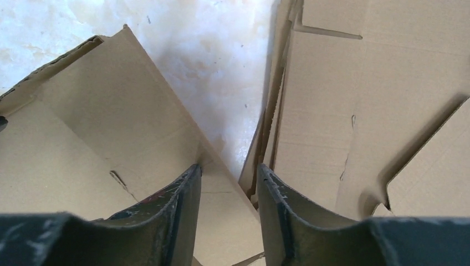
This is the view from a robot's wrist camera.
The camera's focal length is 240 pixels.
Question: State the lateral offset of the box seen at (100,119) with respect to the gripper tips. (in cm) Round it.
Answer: That's 7 centimetres to the left.

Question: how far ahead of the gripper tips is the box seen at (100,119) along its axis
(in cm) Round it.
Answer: Still 1 centimetre.

